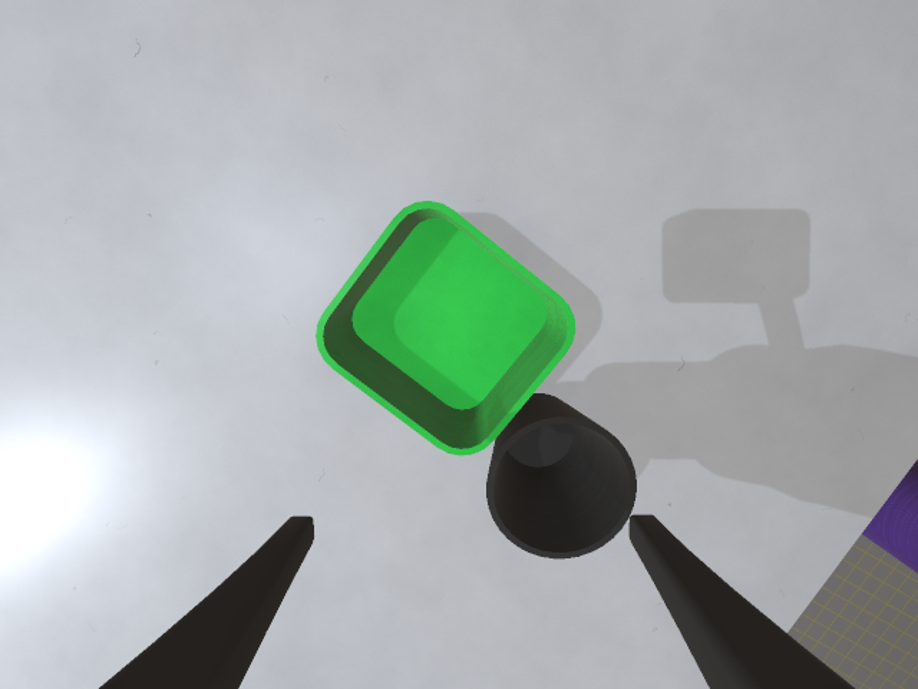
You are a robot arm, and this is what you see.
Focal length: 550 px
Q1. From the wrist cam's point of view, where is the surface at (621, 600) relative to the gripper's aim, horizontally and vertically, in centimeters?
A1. right by 9 centimetres / down by 14 centimetres

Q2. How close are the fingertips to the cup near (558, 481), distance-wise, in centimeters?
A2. 17 centimetres

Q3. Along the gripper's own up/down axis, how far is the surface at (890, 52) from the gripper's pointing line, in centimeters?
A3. up by 17 centimetres

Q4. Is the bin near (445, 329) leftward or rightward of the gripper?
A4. left

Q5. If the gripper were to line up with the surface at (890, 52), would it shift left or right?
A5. right

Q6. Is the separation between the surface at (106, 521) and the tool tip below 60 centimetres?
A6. yes

